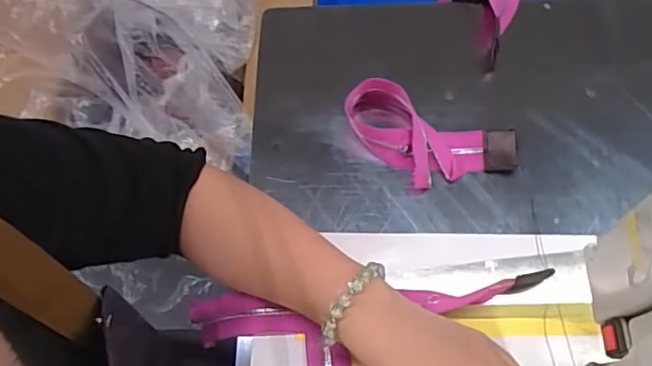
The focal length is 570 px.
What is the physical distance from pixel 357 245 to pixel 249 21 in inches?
15.86

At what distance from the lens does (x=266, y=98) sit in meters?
0.51

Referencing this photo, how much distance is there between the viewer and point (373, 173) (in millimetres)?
480

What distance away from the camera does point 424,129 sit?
483 mm

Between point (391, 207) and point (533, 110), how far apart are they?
15.4cm

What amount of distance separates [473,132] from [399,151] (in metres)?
0.06

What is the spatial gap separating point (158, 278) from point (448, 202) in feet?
1.18

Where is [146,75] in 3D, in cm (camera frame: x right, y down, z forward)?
(-20.8, -12.5, 66.3)

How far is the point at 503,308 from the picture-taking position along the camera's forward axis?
1.394ft

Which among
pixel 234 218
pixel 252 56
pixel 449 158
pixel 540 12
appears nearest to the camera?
pixel 234 218

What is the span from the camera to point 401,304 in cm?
37.0

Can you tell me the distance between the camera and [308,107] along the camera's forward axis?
51.1cm

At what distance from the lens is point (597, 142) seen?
470mm

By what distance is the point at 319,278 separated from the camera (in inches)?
14.98

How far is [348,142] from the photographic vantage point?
1.621 ft

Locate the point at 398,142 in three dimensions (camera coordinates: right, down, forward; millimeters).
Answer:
(59, -34, 468)

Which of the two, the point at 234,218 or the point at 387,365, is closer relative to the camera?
the point at 387,365

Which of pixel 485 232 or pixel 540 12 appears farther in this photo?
pixel 540 12

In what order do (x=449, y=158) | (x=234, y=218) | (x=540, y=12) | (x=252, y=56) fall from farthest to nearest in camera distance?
1. (x=252, y=56)
2. (x=540, y=12)
3. (x=449, y=158)
4. (x=234, y=218)

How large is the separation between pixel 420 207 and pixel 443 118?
0.284ft

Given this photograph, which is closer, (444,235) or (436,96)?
(444,235)

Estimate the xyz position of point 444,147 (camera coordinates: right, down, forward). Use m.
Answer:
(0.099, -0.030, 0.475)

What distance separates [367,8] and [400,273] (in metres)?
0.26
